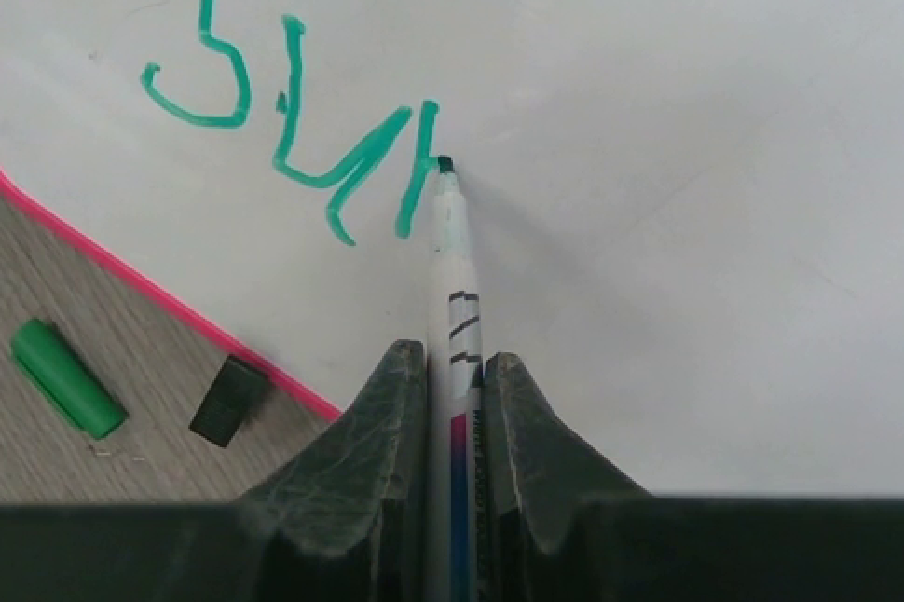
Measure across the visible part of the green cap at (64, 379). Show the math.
Real size ≈ 4.2 cm
Edges: (19, 328), (110, 432)
Apparent size = sqrt((110 - 19)^2 + (432 - 328)^2) = 138 px
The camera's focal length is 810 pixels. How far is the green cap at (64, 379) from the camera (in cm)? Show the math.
Distance = focal length * real size / apparent size = 810 * 4.2 / 138 = 24.7 cm
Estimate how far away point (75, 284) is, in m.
0.259
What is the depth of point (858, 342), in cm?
17.0
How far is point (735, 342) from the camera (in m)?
0.180
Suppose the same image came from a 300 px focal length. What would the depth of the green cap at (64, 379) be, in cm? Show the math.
Distance = focal length * real size / apparent size = 300 * 4.2 / 138 = 9.1 cm
